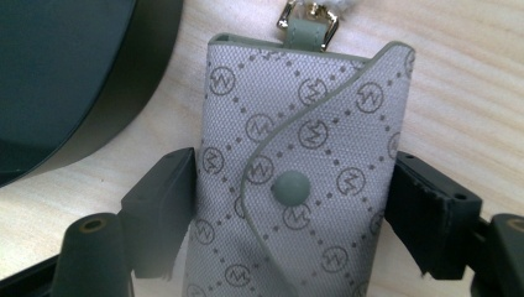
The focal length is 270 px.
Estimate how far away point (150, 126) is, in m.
0.101
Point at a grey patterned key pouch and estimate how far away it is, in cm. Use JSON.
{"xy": [304, 108], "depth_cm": 7.6}
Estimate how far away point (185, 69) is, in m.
0.097
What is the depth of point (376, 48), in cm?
9.5
